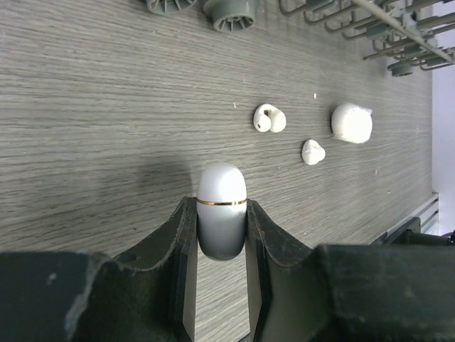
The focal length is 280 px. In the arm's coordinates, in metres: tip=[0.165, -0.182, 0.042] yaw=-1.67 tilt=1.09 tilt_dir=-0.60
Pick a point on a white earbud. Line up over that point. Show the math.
White earbud: pixel (269, 117)
Spot straight below the gripper: (186, 202)
Offset right in the picture ≈ 0.071 m
Offset up in the picture ≈ 0.062 m
Picture right, in the arm's axes = (cos(yaw), sin(yaw)) = (cos(-1.67), sin(-1.67)) = (-0.099, -0.995)
Picture up, in the arm's axes = (-sin(yaw), cos(yaw)) = (0.995, -0.099)
Move = offset right · picture right + offset up · picture up = 0.071 · (-0.099, -0.995) + 0.062 · (0.995, -0.099) = (0.055, -0.077) m
New position = tip + move = (0.165, -0.182) + (0.055, -0.077) = (0.220, -0.259) m
Length of the move = √(0.055² + (-0.077)²) = 0.095 m
Lined up before moving (within 0.02 m)? 0.095 ≥ 0.02, so no
